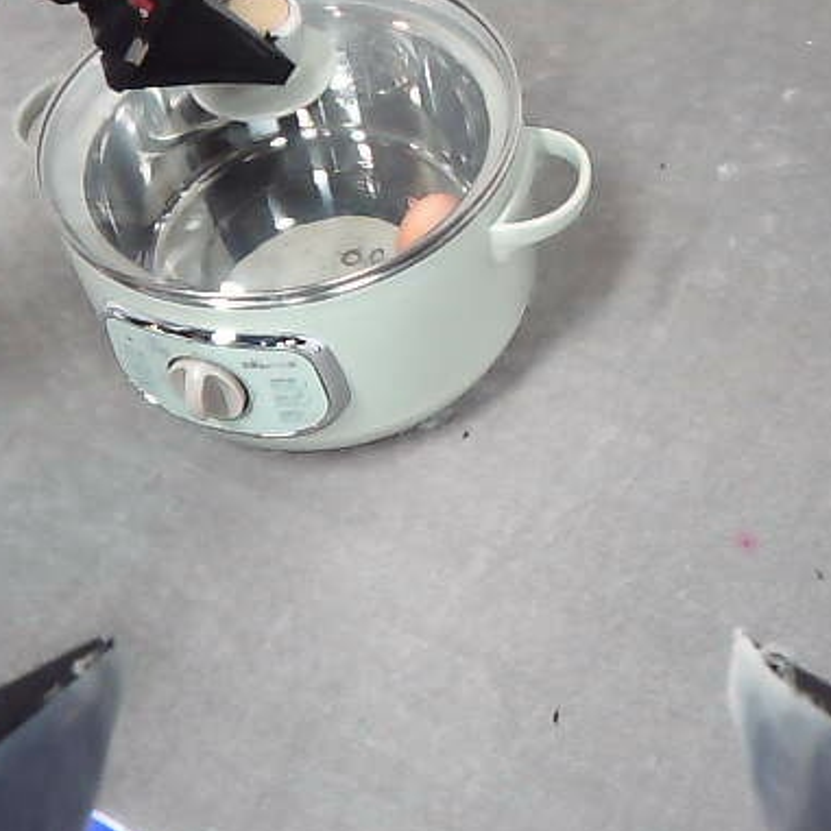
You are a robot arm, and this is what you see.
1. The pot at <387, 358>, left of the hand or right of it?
Looks like left.
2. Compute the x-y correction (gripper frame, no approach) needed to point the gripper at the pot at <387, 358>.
The gripper should go 2.6 centimetres left and 4.4 centimetres down.
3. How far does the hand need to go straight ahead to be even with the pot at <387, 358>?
Around 33.7 centimetres forward.
